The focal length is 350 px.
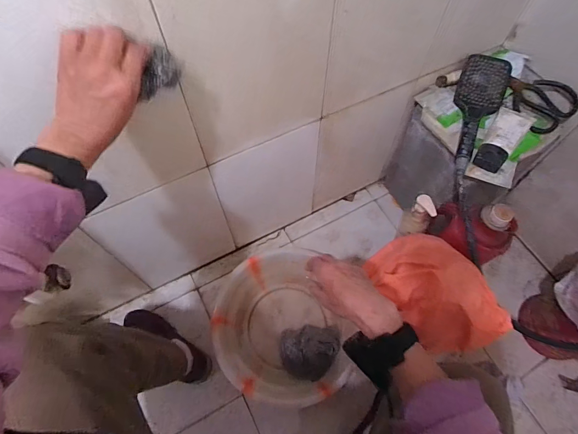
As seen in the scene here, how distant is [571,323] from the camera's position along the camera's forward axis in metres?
0.694

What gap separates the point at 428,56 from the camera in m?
0.715

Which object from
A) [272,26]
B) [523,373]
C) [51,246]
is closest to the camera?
[51,246]

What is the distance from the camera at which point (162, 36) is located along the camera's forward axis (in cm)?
41.8

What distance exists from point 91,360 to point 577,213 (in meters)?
1.024

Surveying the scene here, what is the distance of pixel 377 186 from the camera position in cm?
107.5

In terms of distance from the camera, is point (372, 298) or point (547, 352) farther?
point (547, 352)

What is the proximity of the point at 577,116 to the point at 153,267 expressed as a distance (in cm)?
97.9

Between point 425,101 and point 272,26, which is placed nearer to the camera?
point 272,26

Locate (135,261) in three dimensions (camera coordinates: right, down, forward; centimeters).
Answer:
(-34.9, 10.2, 80.2)

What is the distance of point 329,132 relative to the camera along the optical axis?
74.6cm

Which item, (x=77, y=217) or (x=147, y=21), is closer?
(x=77, y=217)

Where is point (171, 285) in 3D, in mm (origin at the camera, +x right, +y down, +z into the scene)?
(-310, 182, 929)

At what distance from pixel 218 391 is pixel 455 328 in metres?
0.546

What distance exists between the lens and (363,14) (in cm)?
54.8

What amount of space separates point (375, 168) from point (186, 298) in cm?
62.7

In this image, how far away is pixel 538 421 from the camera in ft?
2.579

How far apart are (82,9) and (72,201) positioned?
7.97 inches

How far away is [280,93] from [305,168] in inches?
9.46

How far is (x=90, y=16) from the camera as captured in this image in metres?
0.369

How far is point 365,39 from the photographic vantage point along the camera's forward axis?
1.955 feet

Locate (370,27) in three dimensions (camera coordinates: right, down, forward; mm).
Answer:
(134, -313, 579)

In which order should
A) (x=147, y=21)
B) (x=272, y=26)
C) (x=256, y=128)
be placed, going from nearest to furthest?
(x=147, y=21) → (x=272, y=26) → (x=256, y=128)
